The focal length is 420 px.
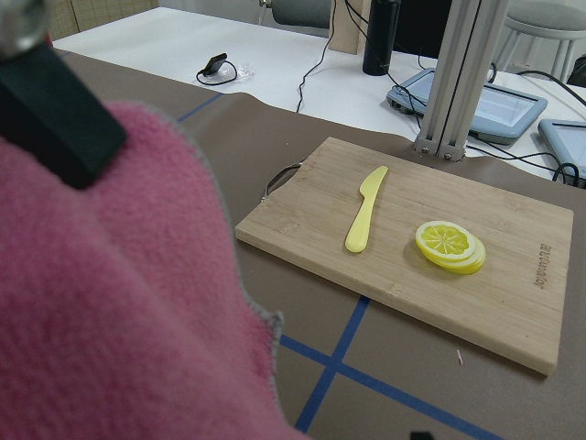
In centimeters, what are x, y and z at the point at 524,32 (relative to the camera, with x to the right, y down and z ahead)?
(94.8, -76.6, 173.8)

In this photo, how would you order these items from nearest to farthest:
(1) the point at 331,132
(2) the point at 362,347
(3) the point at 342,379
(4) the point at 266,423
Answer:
(4) the point at 266,423 < (3) the point at 342,379 < (2) the point at 362,347 < (1) the point at 331,132

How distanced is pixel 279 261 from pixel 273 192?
0.104m

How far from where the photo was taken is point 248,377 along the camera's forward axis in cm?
12.7

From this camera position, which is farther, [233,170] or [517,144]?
[517,144]

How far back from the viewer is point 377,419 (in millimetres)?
328

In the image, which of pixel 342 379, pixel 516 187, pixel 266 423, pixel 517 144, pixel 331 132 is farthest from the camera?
pixel 517 144

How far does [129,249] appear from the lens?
0.104m

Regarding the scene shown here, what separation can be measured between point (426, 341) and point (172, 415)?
334mm

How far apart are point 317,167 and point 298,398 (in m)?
0.309

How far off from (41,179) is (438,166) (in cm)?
56.4

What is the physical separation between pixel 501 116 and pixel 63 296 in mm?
959

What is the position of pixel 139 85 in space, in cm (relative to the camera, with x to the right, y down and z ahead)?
(-28.8, -24.8, 79.0)

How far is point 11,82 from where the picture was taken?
0.293 ft

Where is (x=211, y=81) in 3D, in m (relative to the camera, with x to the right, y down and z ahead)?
(-0.209, -0.345, 1.064)

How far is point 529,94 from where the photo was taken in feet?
3.142

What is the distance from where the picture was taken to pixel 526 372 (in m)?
0.361

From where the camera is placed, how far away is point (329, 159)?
1.894 ft

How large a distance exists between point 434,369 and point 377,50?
92.3 cm

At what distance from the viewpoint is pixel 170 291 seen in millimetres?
110

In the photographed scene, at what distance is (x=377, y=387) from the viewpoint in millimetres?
348

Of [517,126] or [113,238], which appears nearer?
[113,238]

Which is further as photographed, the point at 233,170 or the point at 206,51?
the point at 206,51
